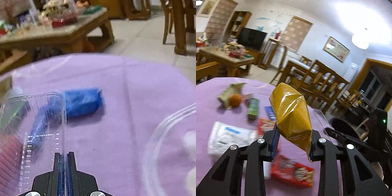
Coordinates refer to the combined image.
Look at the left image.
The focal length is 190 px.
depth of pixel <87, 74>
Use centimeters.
About 38.0 cm.

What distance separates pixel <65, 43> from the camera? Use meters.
About 1.778 m.

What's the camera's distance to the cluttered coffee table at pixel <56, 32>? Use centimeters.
About 178.7 cm.

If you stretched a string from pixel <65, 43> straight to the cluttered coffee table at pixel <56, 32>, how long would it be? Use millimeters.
About 153 mm.

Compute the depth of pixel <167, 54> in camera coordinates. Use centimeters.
About 194.2 cm.

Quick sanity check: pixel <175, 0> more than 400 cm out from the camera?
No.

